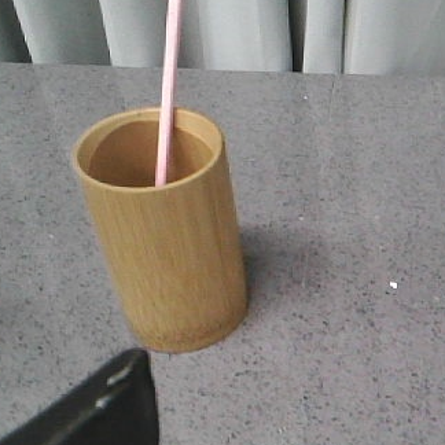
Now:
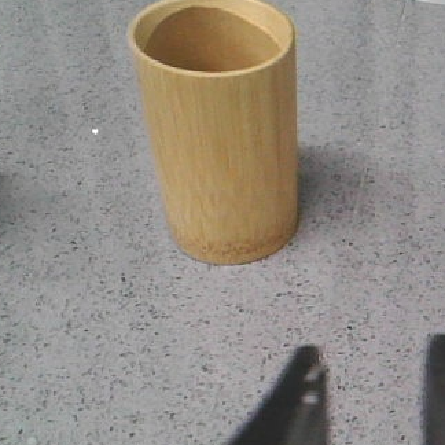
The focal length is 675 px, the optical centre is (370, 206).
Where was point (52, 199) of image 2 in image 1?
[16, 308]
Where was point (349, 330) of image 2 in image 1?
[305, 400]
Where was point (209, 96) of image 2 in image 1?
[153, 209]
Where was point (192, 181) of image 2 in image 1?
[146, 283]
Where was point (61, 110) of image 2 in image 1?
[17, 219]
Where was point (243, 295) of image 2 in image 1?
[204, 379]
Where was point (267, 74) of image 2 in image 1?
[200, 181]
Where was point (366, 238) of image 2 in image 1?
[314, 309]
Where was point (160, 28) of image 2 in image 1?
[101, 146]
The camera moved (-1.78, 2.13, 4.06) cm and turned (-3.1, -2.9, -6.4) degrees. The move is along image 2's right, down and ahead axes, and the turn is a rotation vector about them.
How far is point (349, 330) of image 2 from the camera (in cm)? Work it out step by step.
In image 1: (305, 400)
Lens distortion: small
Corrected for the turn = (305, 400) rotated by (3.1, 2.9, 6.4) degrees = (321, 354)
Shift in x = 321 - 349 = -28 px
Pixels from centre = 321 - 370 = -49 px
Depth = (focal length * move right - pixels from centre * move ahead) / shift = (675 * (-1.78) - (-49) * 4.06) / (-28) = (-1201.5 - (-198.94)) / (-28) = -1002.56 / (-28) = 35.8 cm
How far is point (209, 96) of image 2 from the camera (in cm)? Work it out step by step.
In image 1: (153, 209)
Lens distortion: small
Corrected for the turn = (153, 209) rotated by (3.1, 2.9, 6.4) degrees = (193, 151)
Shift in y = 151 - 96 = 55 px
Pixels from centre = 151 - 206 = -55 px
Depth = (focal length * move down - pixels from centre * move ahead) / shift = (675 * 2.13 - (-55) * 4.06) / 55 = (1437.75 - (-223.3)) / 55 = 1661.05 / 55 = 30.2 cm
